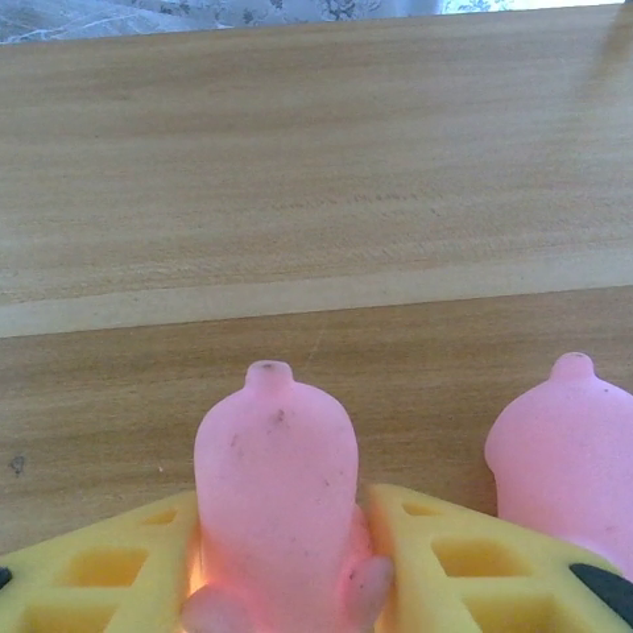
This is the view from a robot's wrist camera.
> Looking at this frame, how far are the fingertips from the pink pig toy @ <289, 566>?
A) 4 cm B) 2 cm C) 1 cm
B
> Looking at this frame, how far are the fingertips from the pale-pink pig toy @ <582, 460>?
A) 5 cm B) 9 cm
A
